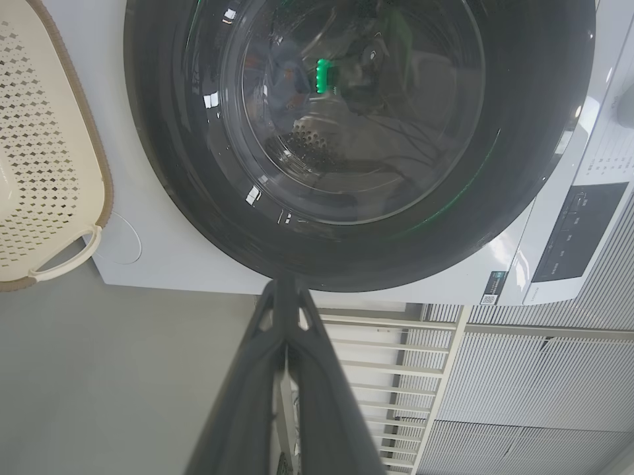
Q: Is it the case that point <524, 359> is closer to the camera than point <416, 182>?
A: Nope.
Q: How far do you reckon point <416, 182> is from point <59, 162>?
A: Roughly 46.5 centimeters.
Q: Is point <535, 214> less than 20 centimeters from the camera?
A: Nope.
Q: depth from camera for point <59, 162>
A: 40.1 centimeters, roughly.
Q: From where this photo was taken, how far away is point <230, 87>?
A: Around 36.8 centimeters.
